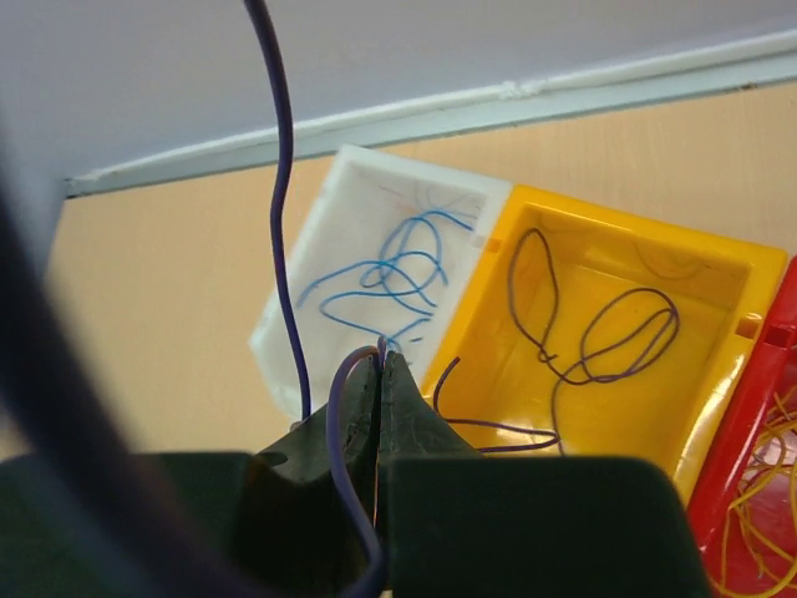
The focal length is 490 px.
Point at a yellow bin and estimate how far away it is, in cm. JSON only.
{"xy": [693, 292], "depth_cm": 24.4}
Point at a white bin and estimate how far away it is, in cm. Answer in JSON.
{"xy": [375, 189], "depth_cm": 33.2}
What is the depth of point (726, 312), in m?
0.247
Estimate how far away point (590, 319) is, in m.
0.286
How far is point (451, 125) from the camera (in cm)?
38.4
